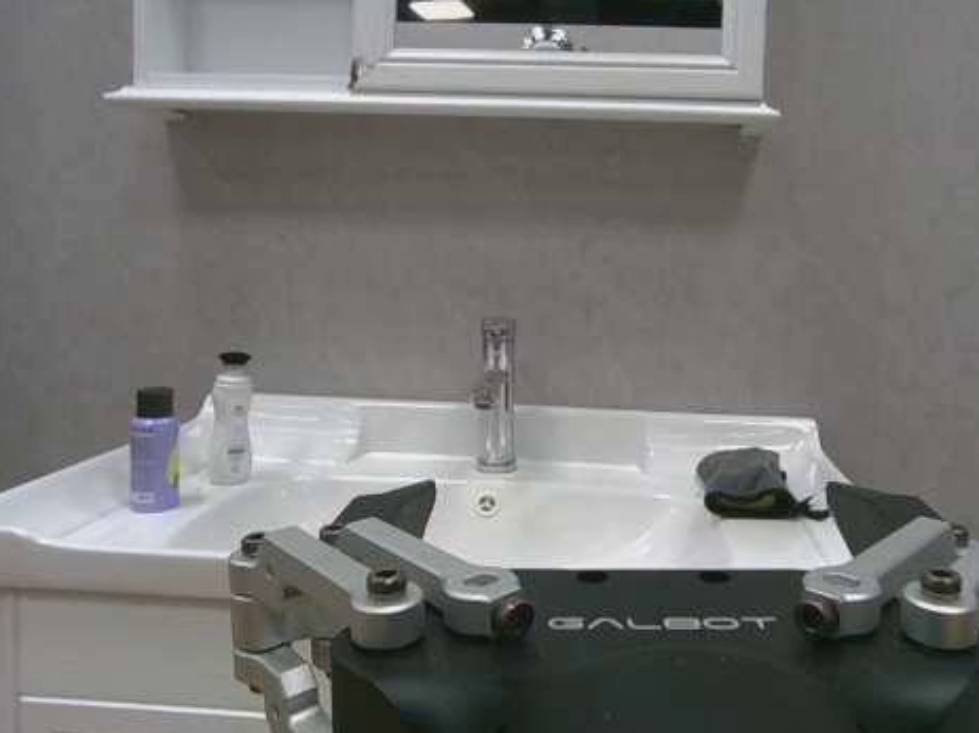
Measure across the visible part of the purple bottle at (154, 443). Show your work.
Physical span ≈ 12.7 cm
Opposite edges: (154, 387), (154, 512)
Span in pixels = 512 - 387 = 125 px
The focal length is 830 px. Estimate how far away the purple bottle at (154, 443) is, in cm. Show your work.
Depth = focal length · physical span / span in pixels = 830 · 12.7 / 125 = 84.3 cm
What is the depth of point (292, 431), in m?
1.068
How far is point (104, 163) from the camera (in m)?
1.106
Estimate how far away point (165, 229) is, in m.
1.106
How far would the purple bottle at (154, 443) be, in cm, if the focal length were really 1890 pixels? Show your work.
Depth = focal length · physical span / span in pixels = 1890 · 12.7 / 125 = 192.0 cm
